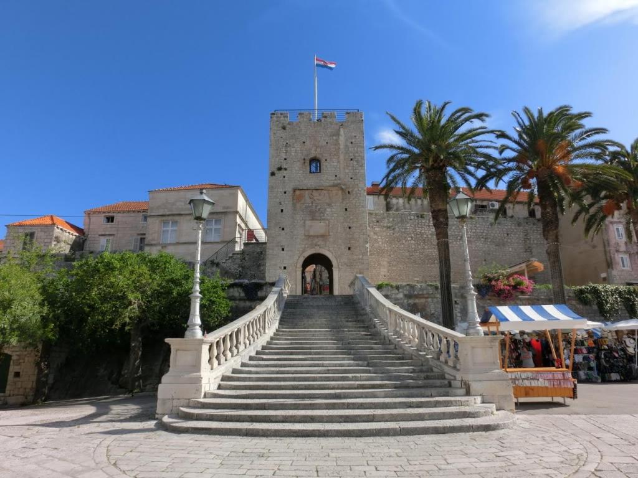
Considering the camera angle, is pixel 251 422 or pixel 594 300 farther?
pixel 594 300

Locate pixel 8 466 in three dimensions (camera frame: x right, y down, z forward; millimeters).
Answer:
(-3651, 2677, 4816)

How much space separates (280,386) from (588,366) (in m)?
10.9

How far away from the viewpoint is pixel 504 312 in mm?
10367

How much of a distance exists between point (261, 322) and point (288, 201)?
43.8 feet

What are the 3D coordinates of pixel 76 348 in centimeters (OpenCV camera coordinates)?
(-999, 454, 1691)

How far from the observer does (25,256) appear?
56.2 ft

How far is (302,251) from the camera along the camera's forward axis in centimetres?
2305

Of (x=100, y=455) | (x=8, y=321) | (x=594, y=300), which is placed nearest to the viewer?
(x=100, y=455)

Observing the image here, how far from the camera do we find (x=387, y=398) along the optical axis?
716cm

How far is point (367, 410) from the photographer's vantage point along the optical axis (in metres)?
6.73

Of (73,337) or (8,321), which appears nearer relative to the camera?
(8,321)

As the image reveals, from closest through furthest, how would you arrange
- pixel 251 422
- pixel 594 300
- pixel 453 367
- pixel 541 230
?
1. pixel 251 422
2. pixel 453 367
3. pixel 594 300
4. pixel 541 230

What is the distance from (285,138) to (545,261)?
69.9ft

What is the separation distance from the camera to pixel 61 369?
17.6 m

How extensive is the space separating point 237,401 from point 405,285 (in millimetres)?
13637

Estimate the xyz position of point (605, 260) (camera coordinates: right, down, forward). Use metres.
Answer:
(20.20, 1.52, 28.91)

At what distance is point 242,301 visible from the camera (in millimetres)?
17516

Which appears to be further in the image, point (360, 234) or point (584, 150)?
point (360, 234)

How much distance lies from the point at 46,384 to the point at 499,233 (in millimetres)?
29159

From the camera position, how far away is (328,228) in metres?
23.3

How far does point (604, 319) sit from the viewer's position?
1973 centimetres

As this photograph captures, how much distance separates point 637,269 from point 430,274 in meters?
14.7
